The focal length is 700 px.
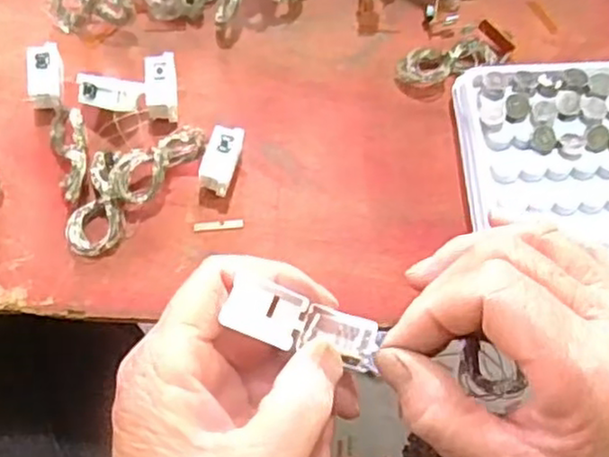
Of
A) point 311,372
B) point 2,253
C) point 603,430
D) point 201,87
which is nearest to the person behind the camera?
point 603,430

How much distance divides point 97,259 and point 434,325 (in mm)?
154

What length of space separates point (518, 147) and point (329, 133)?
3.34 inches

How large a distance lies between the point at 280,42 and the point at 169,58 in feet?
0.193

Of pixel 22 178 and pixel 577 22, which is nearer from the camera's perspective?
pixel 22 178

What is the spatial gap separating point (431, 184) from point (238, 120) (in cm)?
9.5

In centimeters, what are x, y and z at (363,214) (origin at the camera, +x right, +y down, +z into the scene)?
(2.7, -0.6, 31.8)

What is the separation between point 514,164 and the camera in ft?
1.022

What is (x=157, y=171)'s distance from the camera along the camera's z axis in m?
0.302

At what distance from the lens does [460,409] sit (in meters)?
0.223

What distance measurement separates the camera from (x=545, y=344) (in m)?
0.205

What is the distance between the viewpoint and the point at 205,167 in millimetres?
302

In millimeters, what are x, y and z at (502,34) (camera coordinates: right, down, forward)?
(96, -94, 344)

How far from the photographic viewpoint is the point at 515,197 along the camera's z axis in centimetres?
30.7

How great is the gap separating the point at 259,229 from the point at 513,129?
0.121 metres

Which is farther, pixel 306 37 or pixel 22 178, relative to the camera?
pixel 306 37

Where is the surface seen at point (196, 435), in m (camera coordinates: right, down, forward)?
(-0.033, 0.062, 0.211)

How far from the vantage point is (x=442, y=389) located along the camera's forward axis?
0.225 metres

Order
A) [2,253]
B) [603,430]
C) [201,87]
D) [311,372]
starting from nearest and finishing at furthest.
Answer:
[603,430], [311,372], [2,253], [201,87]

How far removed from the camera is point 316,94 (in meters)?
0.337

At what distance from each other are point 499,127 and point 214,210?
0.132 metres

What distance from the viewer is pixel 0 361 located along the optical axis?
0.399 meters

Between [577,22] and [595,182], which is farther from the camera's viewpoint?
[577,22]
